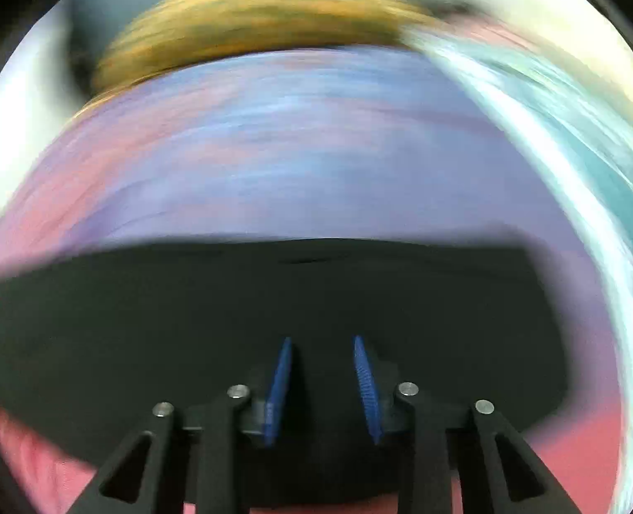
What is the distance between the camera and pixel (112, 340) in cm? Round it. Answer: 13 cm
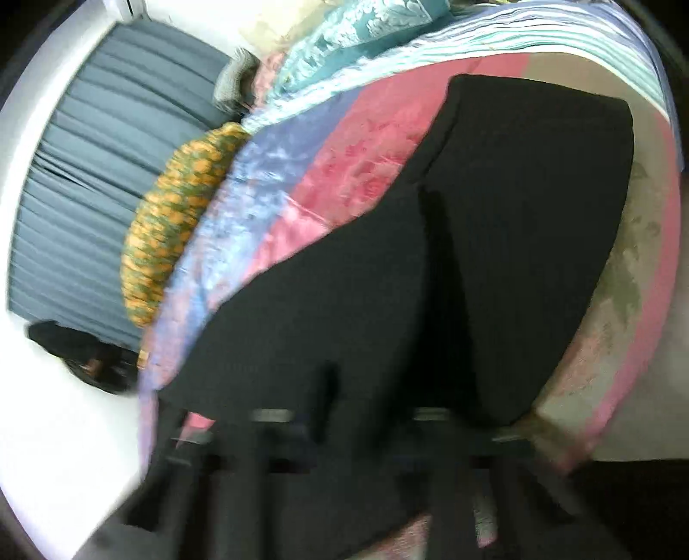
What is the distance between the camera and pixel (181, 121) in cm? Round it. Answer: 146 cm
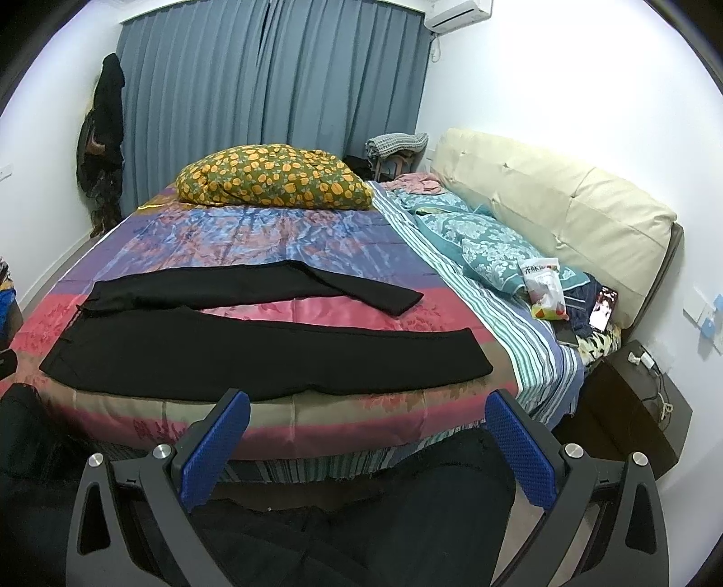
What is the distance between the camera and pixel (226, 330) in cm? Round it. Answer: 45 cm
